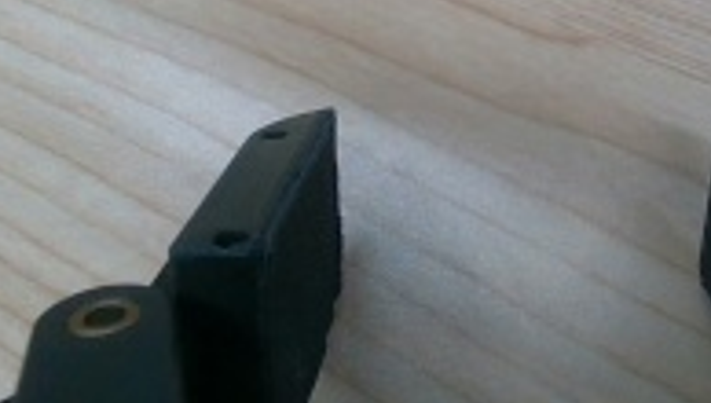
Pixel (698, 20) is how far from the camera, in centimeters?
roughly 12.3 cm

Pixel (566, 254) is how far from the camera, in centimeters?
roughly 10.8 cm

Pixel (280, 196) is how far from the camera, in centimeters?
roughly 7.5 cm

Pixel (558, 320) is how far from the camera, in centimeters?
roughly 10.4 cm

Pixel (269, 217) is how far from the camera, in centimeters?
roughly 7.2 cm

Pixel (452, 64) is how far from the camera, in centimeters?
roughly 12.4 cm

